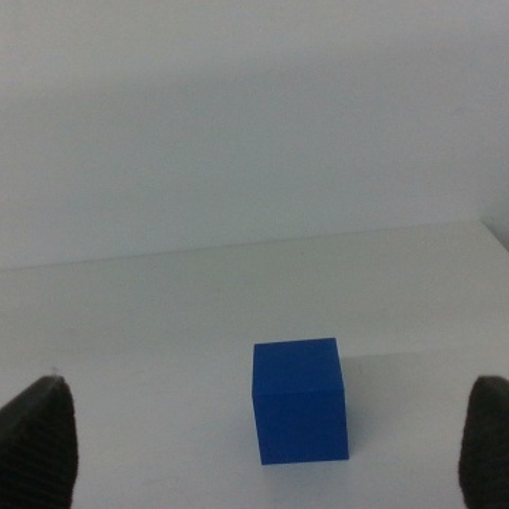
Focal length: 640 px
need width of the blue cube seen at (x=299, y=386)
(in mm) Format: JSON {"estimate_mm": 48}
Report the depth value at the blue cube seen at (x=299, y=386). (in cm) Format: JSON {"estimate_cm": 34.2}
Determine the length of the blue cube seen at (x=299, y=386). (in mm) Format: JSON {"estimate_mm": 68}
